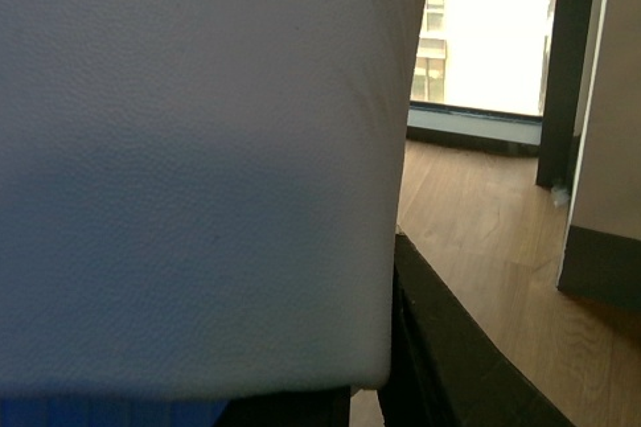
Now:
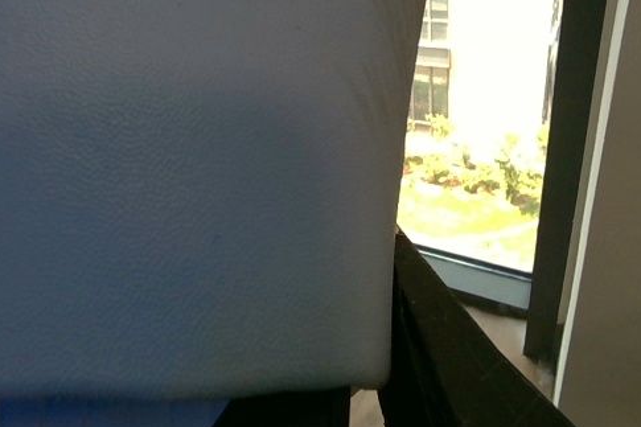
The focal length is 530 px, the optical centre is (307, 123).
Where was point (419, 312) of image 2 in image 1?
on the gripper
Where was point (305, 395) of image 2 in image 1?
on the gripper
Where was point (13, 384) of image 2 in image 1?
on the gripper
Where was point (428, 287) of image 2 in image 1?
on the gripper
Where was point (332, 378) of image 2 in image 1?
on the gripper
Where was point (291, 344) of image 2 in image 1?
on the gripper
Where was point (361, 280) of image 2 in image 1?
on the gripper
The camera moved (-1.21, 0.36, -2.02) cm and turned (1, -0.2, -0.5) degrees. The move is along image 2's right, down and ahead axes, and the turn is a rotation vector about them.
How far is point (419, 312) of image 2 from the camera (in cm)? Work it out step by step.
Same point in image 1: it moves with the camera, so can't triangulate
Depth by eye ~ 7.1 cm
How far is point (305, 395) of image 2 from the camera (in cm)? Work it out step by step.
Same point in image 1: it moves with the camera, so can't triangulate
Depth by eye ~ 5.9 cm
